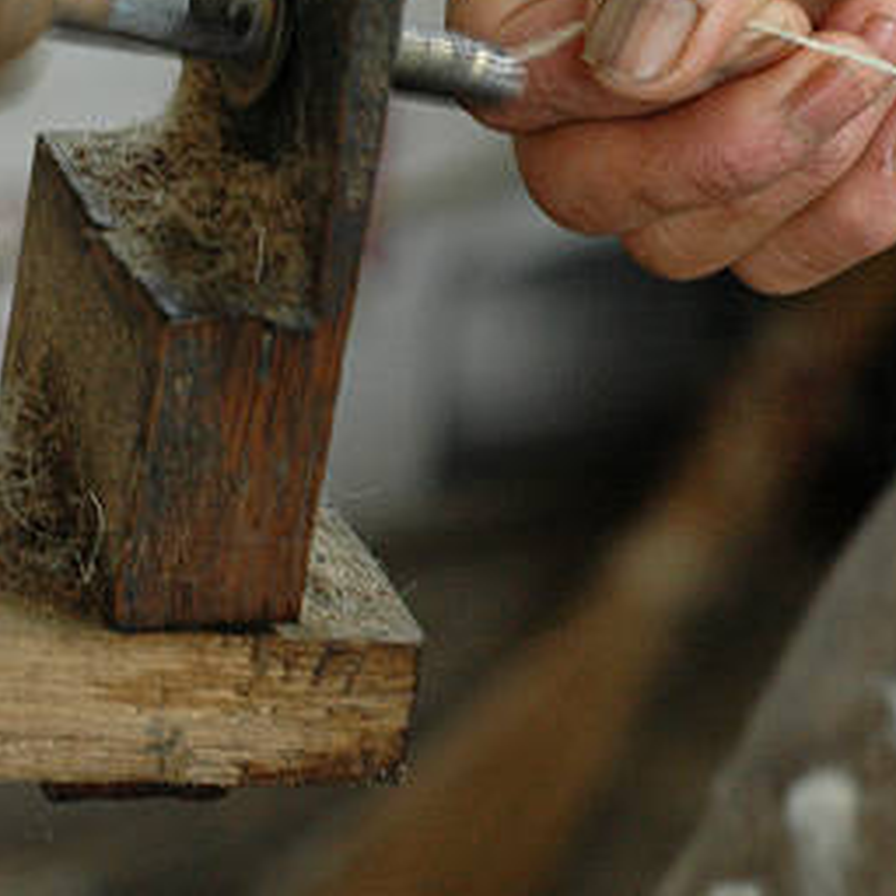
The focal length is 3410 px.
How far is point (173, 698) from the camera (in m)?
0.492
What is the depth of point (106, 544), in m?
0.492
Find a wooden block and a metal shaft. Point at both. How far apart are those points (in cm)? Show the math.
Wooden block: pixel (211, 264), depth: about 49.2 cm
Metal shaft: pixel (250, 36), depth: about 49.8 cm
Difference across the image: about 3.4 cm
Depth difference = 49.8 - 49.2 = 0.6 cm
Straight-line distance = sqrt(difference across the image^2 + depth difference^2) = sqrt(3.4^2 + 0.6^2) = 3.5 cm
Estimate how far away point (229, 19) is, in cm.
50.3
